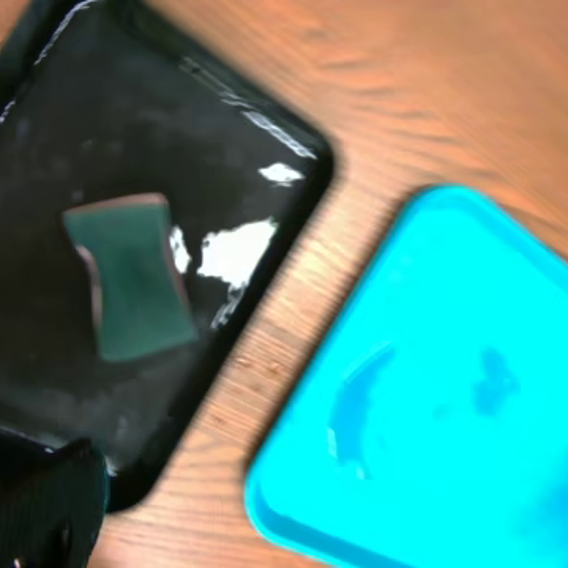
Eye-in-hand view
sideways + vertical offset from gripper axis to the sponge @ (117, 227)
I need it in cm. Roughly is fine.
Aligning the claw with the sponge @ (117, 227) in the gripper's frame takes 14 cm left and 3 cm down.
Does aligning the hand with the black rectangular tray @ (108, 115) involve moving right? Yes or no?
no
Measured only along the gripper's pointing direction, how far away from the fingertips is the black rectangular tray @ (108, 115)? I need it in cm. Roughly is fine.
The along-axis distance from the fingertips to the black rectangular tray @ (108, 115) works out to 25 cm.
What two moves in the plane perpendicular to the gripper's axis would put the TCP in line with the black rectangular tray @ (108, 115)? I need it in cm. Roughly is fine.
In the tool frame, pointing the fingers straight at the black rectangular tray @ (108, 115) calls for a shift of 15 cm left and 3 cm up.
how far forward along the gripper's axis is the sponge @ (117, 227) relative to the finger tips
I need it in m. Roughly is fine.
The forward distance from the fingertips along the gripper's axis to the sponge @ (117, 227) is 0.23 m.
